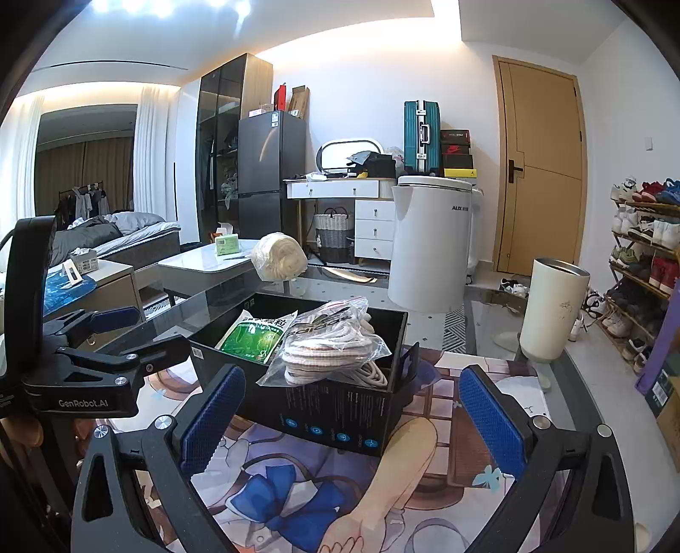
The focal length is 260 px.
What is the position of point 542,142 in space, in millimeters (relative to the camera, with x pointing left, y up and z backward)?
(-1695, 1365, -1567)

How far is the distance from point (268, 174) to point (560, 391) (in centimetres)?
242.1

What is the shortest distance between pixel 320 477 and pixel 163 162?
3.877m

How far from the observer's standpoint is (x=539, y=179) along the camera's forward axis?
67.73 inches

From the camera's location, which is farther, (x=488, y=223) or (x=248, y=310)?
(x=488, y=223)

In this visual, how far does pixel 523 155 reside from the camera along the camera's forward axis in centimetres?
169.4

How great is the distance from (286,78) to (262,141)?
1.010m

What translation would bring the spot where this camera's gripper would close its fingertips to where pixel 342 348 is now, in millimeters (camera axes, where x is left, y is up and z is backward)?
(6, 9, -5)

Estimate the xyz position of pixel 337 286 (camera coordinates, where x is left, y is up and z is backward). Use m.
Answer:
(0.031, 0.017, -0.540)

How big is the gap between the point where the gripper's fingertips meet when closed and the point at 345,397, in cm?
4.0

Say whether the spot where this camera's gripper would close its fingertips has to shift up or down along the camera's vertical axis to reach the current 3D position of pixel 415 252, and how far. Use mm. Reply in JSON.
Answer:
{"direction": "up", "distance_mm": 104}

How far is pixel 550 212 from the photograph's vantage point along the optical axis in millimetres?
1782

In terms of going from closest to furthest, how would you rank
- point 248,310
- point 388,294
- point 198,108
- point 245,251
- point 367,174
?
point 248,310, point 388,294, point 245,251, point 367,174, point 198,108

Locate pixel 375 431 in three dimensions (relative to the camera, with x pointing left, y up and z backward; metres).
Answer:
(-0.016, -0.095, -0.163)

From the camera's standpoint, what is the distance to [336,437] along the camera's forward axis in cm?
17.7

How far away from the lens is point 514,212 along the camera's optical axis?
192.8 centimetres

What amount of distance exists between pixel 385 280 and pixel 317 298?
17.8cm

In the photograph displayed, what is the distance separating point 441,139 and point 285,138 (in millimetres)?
1352

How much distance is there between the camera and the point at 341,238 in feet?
7.182

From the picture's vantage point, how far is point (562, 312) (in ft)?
0.780

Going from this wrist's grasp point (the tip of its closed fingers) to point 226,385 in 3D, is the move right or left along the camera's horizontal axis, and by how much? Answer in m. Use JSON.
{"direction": "left", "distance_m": 0.049}

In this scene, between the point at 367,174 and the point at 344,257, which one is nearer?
the point at 367,174

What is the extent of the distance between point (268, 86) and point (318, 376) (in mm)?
3251

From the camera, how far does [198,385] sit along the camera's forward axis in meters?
0.235

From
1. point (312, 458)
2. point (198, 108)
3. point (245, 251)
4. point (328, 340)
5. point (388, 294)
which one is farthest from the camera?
point (198, 108)

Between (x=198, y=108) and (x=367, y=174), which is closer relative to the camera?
(x=367, y=174)

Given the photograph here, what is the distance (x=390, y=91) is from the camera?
187.1 centimetres
